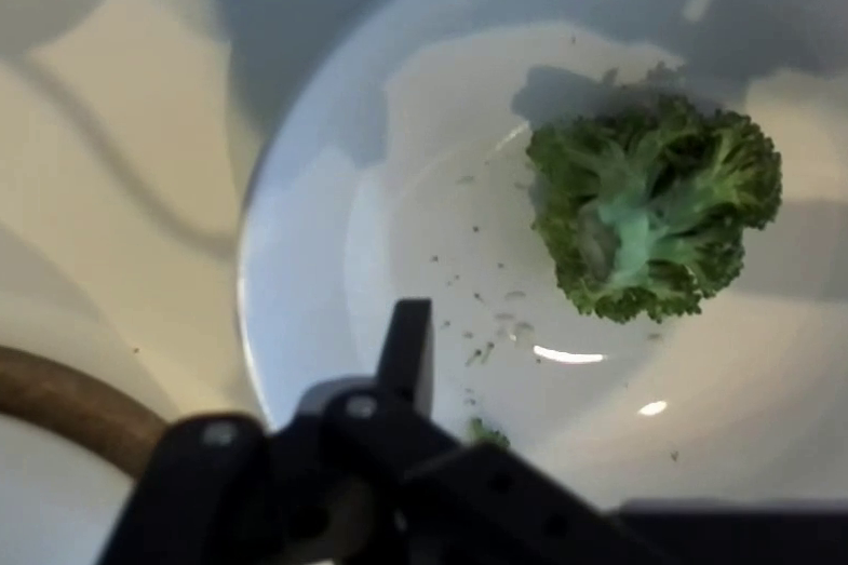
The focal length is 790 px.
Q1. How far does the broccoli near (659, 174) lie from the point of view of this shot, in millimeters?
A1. 202 mm

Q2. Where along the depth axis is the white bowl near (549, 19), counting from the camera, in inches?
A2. 7.8 in

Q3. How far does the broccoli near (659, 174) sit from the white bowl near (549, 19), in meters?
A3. 0.048 m

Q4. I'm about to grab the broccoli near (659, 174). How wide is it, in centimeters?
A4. 6.2 cm

